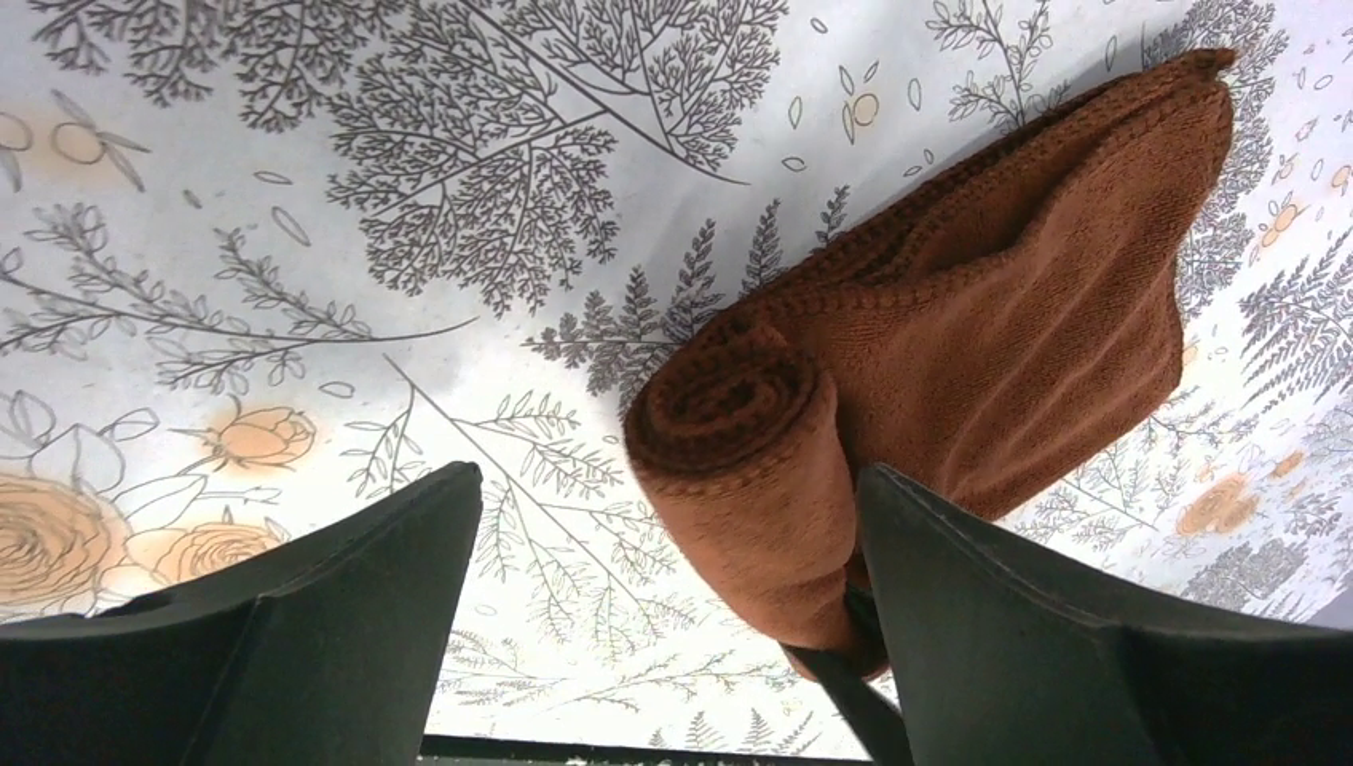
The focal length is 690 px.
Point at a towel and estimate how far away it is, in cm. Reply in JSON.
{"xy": [990, 304], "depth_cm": 19.7}
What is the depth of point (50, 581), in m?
0.16
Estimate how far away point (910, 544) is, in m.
0.12
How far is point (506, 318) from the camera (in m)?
0.16
